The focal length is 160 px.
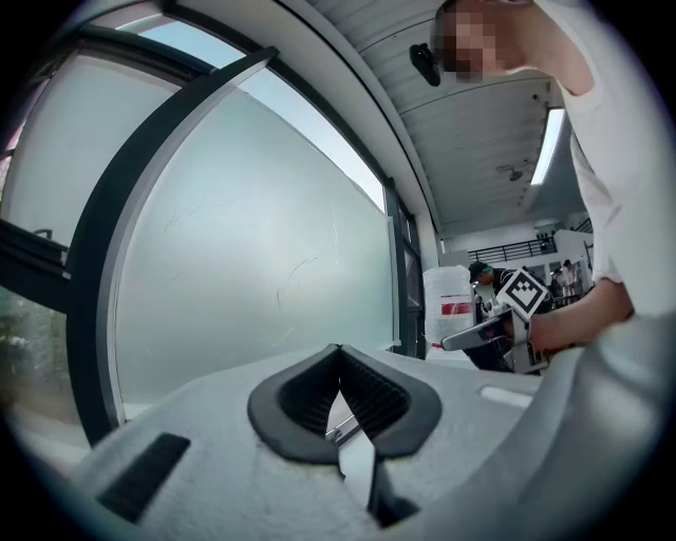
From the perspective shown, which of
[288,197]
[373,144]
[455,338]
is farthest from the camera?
[373,144]

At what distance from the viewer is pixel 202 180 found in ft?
1.22

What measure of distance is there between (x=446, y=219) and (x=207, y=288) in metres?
4.01

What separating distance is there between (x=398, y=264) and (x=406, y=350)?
827mm

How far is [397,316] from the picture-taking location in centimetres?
138.9

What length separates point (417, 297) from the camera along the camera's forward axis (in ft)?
6.92

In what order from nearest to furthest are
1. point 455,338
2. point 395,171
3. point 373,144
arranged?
point 455,338 < point 373,144 < point 395,171

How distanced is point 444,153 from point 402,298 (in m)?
1.89

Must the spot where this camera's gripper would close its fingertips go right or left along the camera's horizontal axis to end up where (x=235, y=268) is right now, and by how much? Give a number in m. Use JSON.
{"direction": "left", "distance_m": 0.329}

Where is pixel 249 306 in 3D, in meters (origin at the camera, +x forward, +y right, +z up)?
(0.475, -0.286, -0.132)

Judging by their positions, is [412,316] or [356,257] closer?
[356,257]

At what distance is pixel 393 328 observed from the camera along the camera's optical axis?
4.527ft

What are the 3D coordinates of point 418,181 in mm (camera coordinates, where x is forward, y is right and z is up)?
(1804, 1065, 1120)

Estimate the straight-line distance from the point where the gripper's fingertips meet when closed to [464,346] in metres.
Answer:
0.24

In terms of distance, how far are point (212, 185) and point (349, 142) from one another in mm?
1207

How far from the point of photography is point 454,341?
0.726 ft

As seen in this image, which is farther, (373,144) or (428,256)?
(428,256)

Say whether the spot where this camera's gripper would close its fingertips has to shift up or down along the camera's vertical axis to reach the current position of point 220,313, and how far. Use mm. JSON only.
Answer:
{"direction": "down", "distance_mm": 84}

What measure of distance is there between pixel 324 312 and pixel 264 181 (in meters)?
0.63

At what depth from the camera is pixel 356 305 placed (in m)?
0.95

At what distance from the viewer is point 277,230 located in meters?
0.59

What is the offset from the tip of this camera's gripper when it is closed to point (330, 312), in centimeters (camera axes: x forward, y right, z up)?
(66.1, -4.4, -17.3)

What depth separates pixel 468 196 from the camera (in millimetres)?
2207

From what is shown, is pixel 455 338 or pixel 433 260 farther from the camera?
pixel 433 260

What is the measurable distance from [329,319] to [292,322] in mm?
217

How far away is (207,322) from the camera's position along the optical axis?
36.6 cm

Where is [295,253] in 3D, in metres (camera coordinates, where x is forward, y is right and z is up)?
(0.645, -0.174, 0.057)
